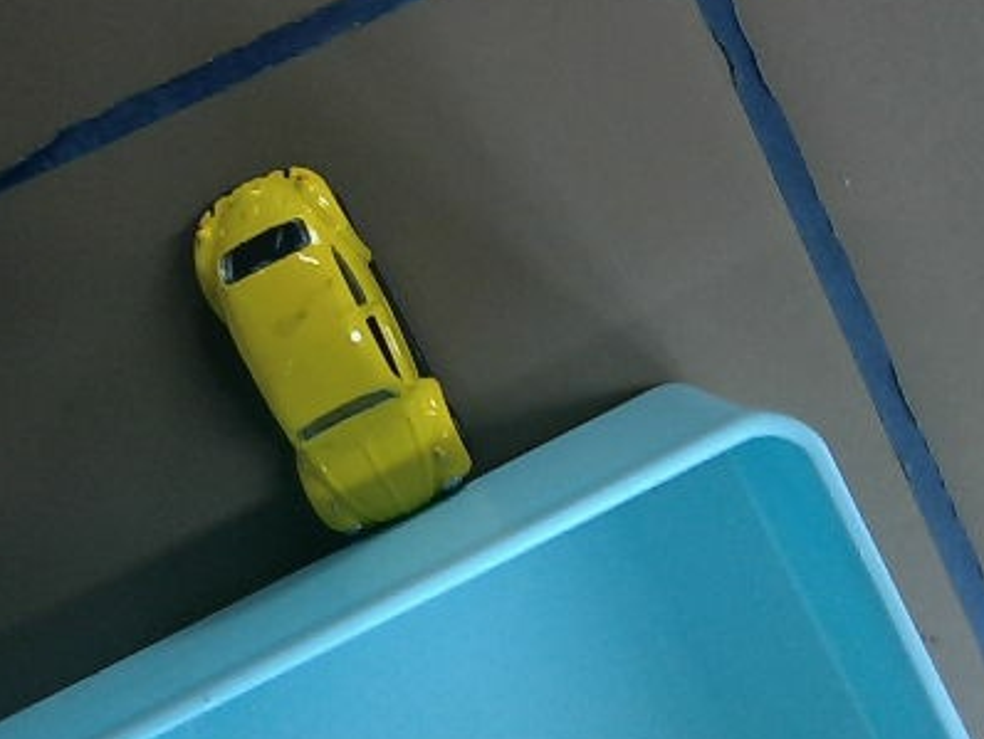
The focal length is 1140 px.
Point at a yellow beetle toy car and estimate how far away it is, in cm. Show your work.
Pixel: (283, 260)
Opposite edges: (242, 184), (410, 512)
Size in the image = √((410 − 242)² + (512 − 184)²) = 369 px
Actual size ≈ 10.4 cm
Distance = focal length × actual size / size in the image = 1140 × 10.4 / 369 = 32.1 cm
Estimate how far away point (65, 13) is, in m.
0.341
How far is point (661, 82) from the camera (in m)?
0.339
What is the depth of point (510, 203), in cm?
34.3
